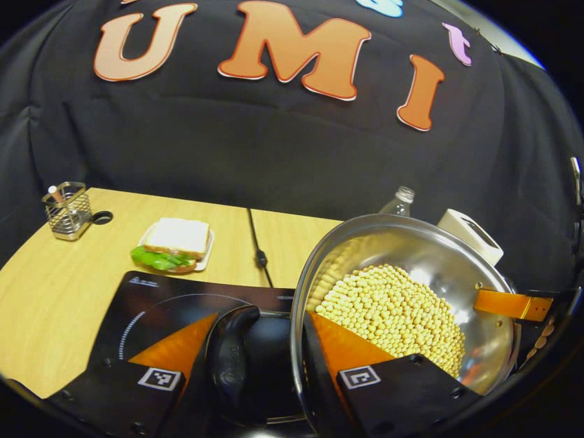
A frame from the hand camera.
quick q: the point at (420, 297) farther from cam than the point at (233, 233)? (Y/N) -> N
In the actual world, the point at (233, 233) is how far from the steel pot near (439, 254)? -> 408 mm or so.
How far into the scene is the steel pot near (439, 254), counting from the camera? -> Roughly 246 mm.
What distance separates the point at (253, 113) from the camera? -> The point at (253, 113) sits about 479 mm away.
